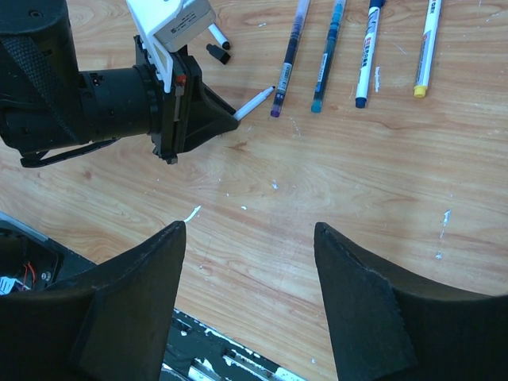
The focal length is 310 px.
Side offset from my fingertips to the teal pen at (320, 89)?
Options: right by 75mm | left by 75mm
right by 75mm
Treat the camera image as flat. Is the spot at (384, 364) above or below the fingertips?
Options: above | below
below
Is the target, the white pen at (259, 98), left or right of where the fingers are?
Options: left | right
right
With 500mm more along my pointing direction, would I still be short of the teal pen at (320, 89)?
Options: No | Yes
No
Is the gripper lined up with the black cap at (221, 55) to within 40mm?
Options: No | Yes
No
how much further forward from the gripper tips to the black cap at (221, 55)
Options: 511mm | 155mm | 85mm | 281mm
281mm
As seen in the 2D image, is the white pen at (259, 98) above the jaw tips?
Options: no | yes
yes
